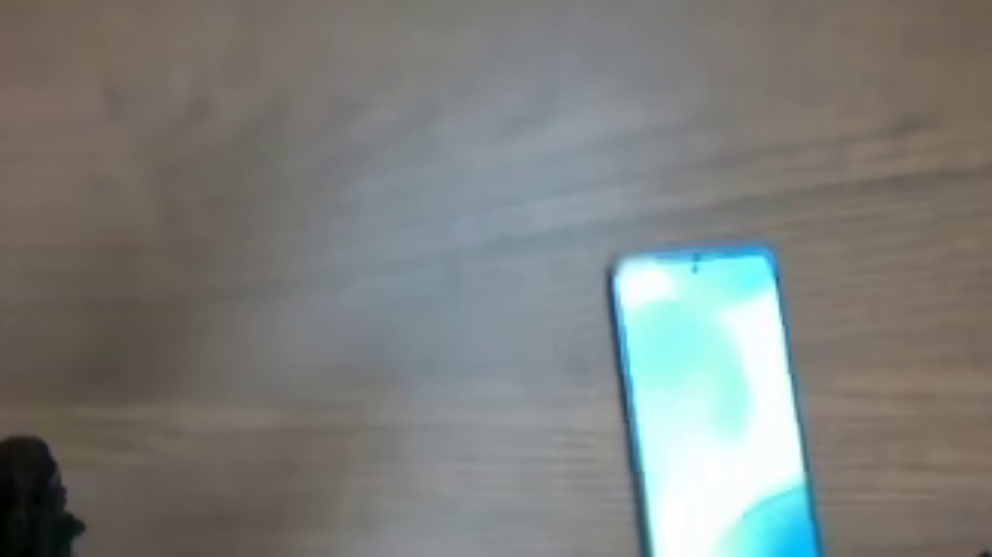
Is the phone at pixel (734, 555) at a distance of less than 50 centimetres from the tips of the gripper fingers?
yep
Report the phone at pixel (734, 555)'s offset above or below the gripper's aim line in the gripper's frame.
down 26.1 centimetres
